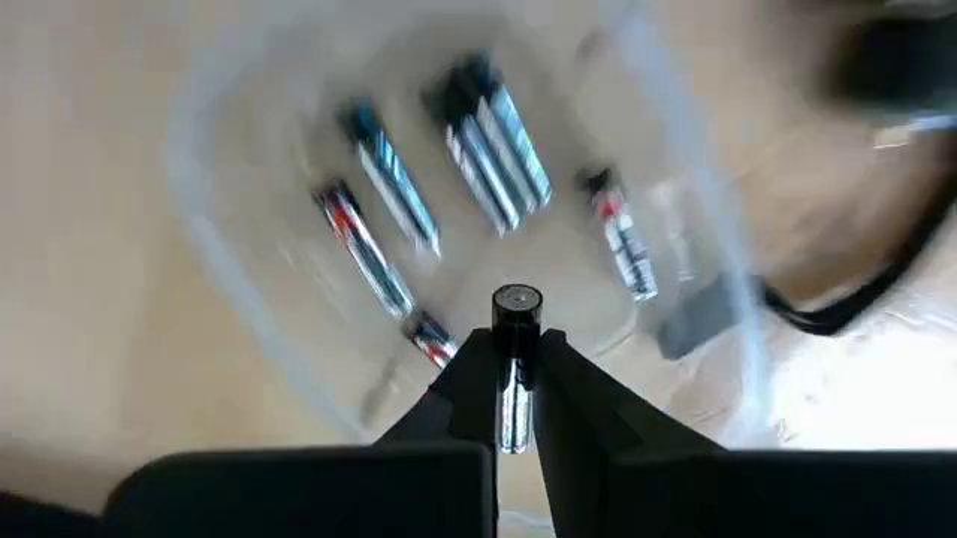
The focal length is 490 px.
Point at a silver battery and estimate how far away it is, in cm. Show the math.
Location: (334, 199)
Endpoints: (327, 187), (405, 316)
Size in pixels = √((405 - 327)² + (316 - 187)²) = 151 px
True size ≈ 4.5 cm
Distance from the camera = focal length · true size / size in pixels = 490 · 4.5 / 151 = 14.6 cm
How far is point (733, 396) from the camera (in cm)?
17.6
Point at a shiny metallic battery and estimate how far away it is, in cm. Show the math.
Location: (383, 166)
Endpoints: (350, 106), (429, 250)
Size in pixels = √((429 - 350)² + (250 - 106)²) = 164 px
True size ≈ 4.5 cm
Distance from the camera = focal length · true size / size in pixels = 490 · 4.5 / 164 = 13.4 cm
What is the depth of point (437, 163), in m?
0.13
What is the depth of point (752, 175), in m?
0.14
